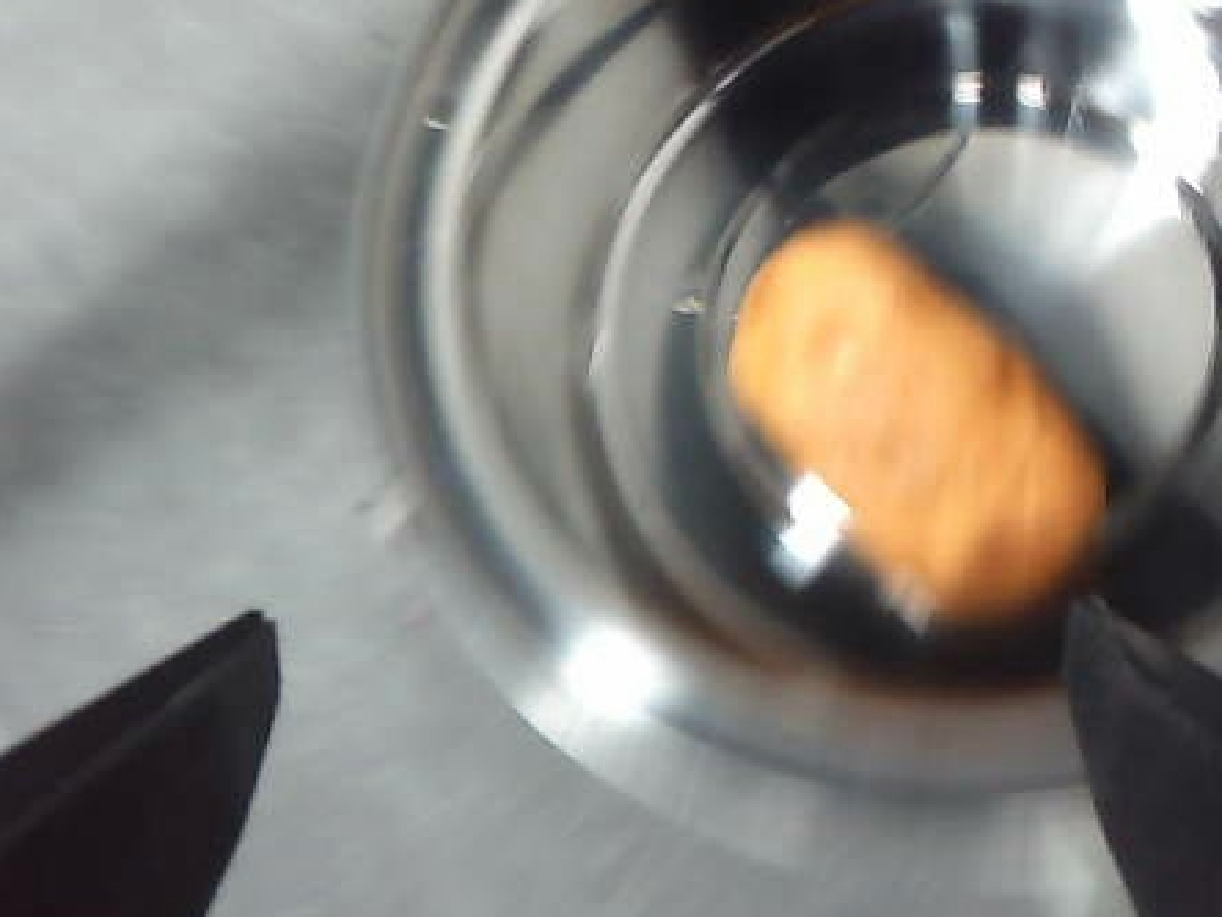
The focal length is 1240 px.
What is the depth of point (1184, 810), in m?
0.102
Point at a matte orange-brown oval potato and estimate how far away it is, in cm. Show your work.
Pixel: (865, 367)
Edges: (776, 249), (1055, 590)
Size in pixels = sqrt((1055 - 776)^2 + (590 - 249)^2) = 441 px
True size: about 9.4 cm
Distance = focal length * true size / size in pixels = 1240 * 9.4 / 441 = 26.4 cm
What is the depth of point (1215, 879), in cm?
9.8
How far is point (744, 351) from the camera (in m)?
0.282
